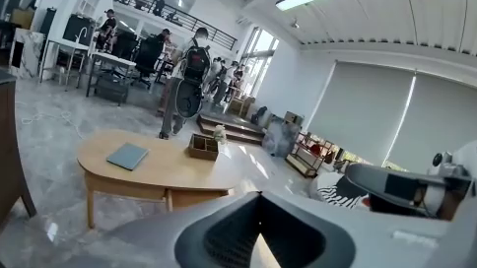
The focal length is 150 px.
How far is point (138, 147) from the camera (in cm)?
72.2
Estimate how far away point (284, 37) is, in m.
3.42
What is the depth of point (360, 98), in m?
2.49
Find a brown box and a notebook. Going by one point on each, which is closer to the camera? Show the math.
Brown box: at (204, 148), depth ≈ 102.5 cm
Notebook: at (129, 155), depth ≈ 62.5 cm
Depths: 62.5 < 102.5
Closer to the camera: notebook
